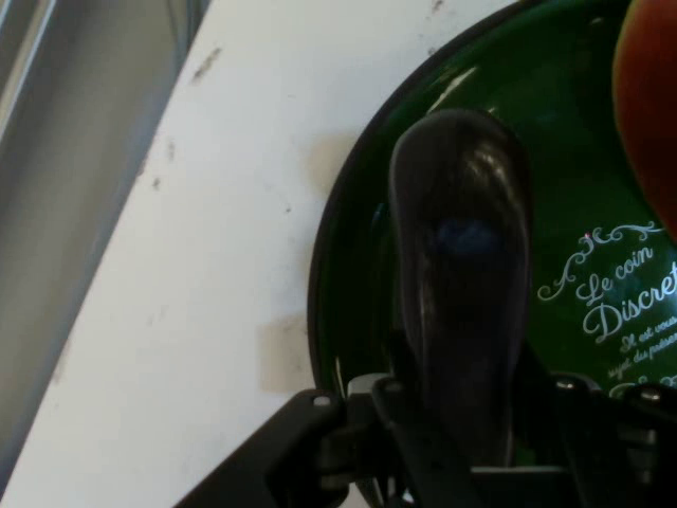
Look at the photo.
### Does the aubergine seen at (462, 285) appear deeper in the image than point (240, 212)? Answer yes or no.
No.

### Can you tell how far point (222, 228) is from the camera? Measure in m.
0.281

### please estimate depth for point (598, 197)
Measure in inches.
9.2

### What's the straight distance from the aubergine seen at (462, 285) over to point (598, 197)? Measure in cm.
10.8

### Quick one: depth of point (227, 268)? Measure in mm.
281

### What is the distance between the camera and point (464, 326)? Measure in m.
0.153

